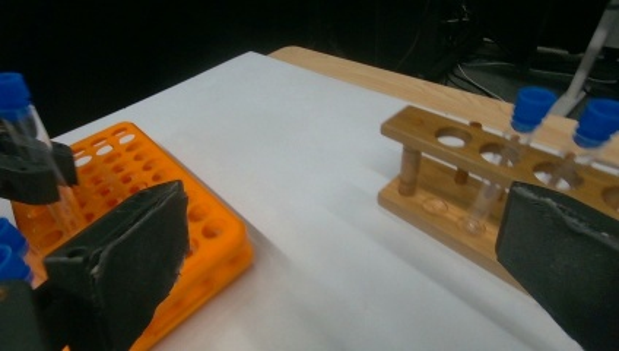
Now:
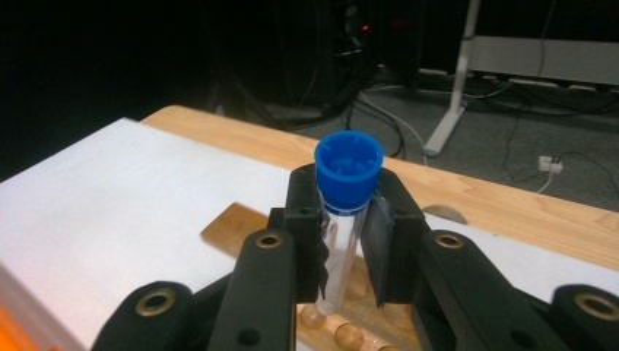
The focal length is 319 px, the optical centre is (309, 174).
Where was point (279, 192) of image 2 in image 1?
hidden
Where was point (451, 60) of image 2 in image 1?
[578, 38]
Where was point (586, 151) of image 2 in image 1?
out of view
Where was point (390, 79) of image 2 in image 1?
[495, 55]
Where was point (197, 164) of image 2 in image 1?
[328, 93]
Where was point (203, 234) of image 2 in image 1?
[385, 125]
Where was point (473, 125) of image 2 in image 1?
hidden
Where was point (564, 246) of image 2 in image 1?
out of view
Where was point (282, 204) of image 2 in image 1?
hidden
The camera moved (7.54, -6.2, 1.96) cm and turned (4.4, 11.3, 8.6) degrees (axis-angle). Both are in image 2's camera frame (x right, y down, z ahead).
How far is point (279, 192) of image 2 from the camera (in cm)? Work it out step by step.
In image 1: hidden, so can't triangulate
Depth ≈ 36.8 cm
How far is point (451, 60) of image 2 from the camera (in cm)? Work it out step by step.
In image 1: (578, 38)
Lens distortion: small
With the camera's turn undone = (578, 38) rotated by (-4.4, -11.3, -8.6) degrees = (462, 52)
Shift in x = 462 − 451 = 11 px
Pixels from centre = 462 − 309 = 153 px
Depth = (focal length × move right − pixels from centre × move ahead) / shift = (319 × 7.54 − 153 × 1.96) / 11 = (2405.26 − 299.88) / 11 = 2105.38 / 11 = 191.4 cm
